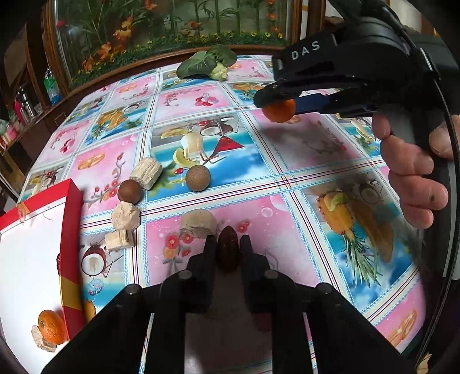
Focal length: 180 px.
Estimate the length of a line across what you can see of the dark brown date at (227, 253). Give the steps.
Actual size ≈ 3.4 cm
Edges: (227, 225), (227, 272)
Size in pixels = 272 - 225 = 47 px
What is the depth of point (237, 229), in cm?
13.6
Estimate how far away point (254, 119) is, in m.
0.229
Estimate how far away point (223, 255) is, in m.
0.115
